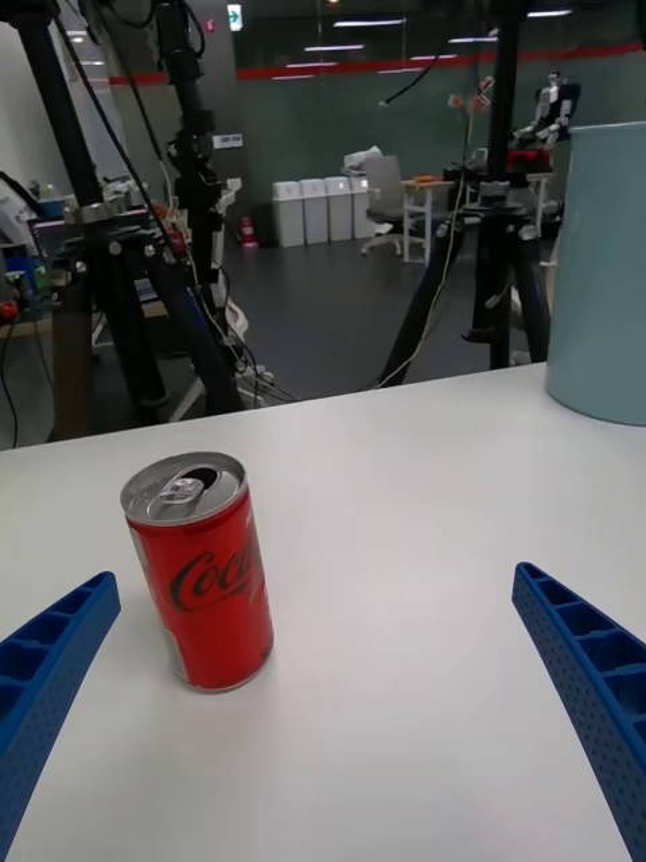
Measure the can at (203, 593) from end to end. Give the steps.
True size ≈ 11.0 cm
Endpoints: (176, 455), (223, 689)
Size in the image = √((223 - 176)² + (689 - 455)²) = 239 px
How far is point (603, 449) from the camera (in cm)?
40.9
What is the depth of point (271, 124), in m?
6.018
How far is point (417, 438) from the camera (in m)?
0.447
